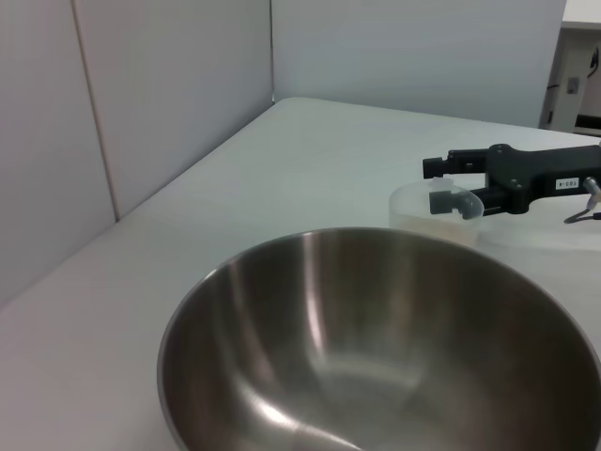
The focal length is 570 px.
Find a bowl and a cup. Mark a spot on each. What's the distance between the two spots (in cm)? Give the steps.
Bowl: pixel (376, 348), depth: about 40.3 cm
Cup: pixel (434, 206), depth: about 48.0 cm
Difference in the image plane: about 11.9 cm
Depth difference = 48.0 - 40.3 = 7.7 cm
Distance = sqrt(difference in the image plane^2 + depth difference^2) = sqrt(11.9^2 + 7.7^2) = 14.2 cm
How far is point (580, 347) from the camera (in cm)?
30.2
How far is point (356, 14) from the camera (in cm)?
79.1
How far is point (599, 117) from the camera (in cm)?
155.0
